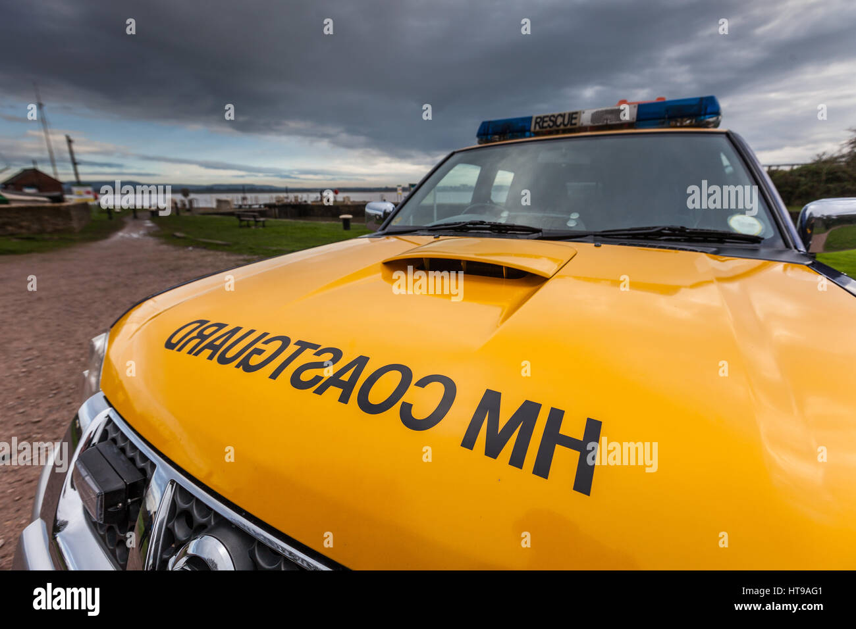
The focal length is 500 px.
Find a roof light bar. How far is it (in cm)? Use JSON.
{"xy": [608, 118], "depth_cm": 237.1}
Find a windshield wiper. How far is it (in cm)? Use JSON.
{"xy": [660, 233], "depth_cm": 158.9}
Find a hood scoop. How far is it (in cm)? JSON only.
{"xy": [488, 256], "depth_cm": 136.7}
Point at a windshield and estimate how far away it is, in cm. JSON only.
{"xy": [596, 187], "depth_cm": 187.0}
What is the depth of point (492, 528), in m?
0.776
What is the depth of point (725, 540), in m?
0.728
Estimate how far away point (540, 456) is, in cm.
81.2
